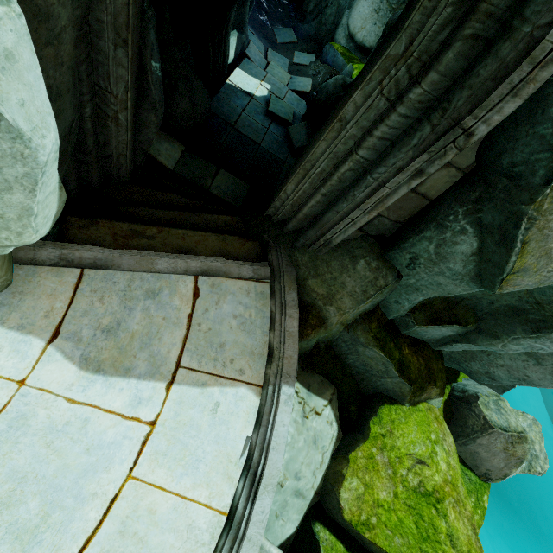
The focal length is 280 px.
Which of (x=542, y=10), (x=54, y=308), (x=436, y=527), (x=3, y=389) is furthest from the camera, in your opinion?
(x=436, y=527)

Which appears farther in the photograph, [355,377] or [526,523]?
[526,523]

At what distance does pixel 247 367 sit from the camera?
160 inches

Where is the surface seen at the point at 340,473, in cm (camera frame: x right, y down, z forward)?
(110, 337, 471)

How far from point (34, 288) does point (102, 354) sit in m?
1.11

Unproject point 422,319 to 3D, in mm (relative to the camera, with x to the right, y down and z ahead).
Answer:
(2655, 775, 5012)

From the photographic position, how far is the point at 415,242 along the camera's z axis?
3639mm

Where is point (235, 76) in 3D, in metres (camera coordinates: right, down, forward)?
(-1.18, -5.77, 7.97)

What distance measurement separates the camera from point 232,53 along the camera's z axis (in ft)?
25.9

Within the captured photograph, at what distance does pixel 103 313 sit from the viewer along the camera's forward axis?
3.49m

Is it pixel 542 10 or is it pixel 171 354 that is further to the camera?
pixel 171 354

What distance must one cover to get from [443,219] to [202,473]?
4.19 metres

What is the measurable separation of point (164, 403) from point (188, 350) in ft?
2.29

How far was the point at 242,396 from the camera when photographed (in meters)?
3.89

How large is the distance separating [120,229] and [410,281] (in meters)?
4.41

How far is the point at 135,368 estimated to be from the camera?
11.3ft

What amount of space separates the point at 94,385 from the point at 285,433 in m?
2.46

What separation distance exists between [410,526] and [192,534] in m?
3.78

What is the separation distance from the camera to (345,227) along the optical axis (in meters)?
4.07

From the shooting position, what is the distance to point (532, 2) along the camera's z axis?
1.89 metres

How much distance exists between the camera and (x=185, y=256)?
435 centimetres

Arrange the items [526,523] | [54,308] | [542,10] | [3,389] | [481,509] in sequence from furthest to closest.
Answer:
[526,523], [481,509], [54,308], [3,389], [542,10]

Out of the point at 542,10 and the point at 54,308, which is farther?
the point at 54,308
